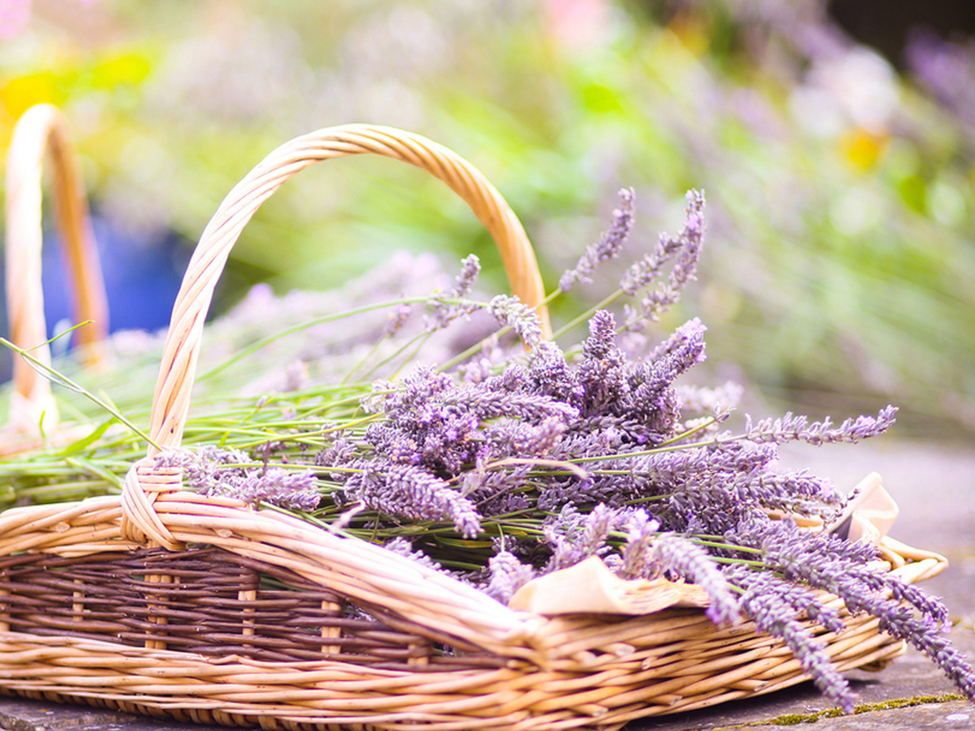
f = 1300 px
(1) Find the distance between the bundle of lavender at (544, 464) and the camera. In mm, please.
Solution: 528 millimeters
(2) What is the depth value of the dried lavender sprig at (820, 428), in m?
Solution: 0.496 meters
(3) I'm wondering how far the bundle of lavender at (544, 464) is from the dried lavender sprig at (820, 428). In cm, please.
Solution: 10.8 centimeters
